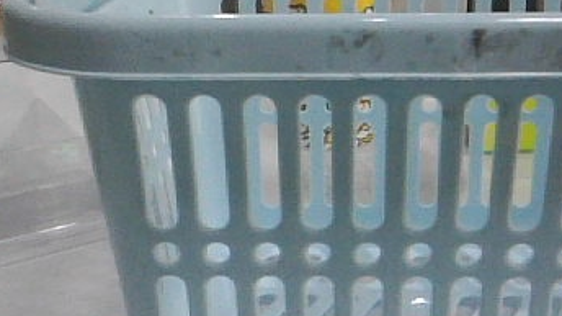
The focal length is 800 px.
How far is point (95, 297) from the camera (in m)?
0.449
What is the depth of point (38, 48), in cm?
25.9
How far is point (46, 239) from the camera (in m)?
0.514
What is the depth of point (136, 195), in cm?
29.5
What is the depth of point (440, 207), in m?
0.293
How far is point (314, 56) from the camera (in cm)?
24.8
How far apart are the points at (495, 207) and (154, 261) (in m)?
0.130
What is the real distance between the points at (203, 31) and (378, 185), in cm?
8.4
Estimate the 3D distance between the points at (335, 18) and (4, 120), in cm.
57.4
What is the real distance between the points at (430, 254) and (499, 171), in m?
0.042
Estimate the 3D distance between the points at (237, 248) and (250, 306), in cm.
2.7
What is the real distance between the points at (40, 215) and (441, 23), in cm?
38.3
